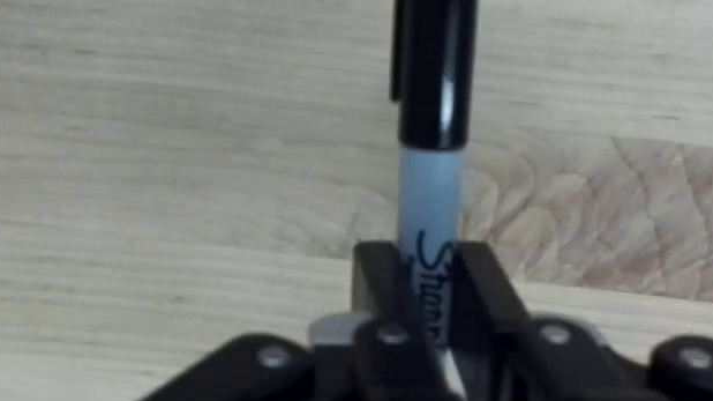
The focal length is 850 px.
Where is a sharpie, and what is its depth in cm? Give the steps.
Pixel: (435, 6)
Edges: (391, 95), (469, 100)
Apparent size = √((469 − 391)² + (100 − 95)²) = 78 px
Actual size ≈ 1.5 cm
Depth = focal length × actual size / apparent size = 850 × 1.5 / 78 = 16.3 cm
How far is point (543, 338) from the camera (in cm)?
12.7
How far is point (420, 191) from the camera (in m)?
0.16
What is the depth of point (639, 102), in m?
0.22
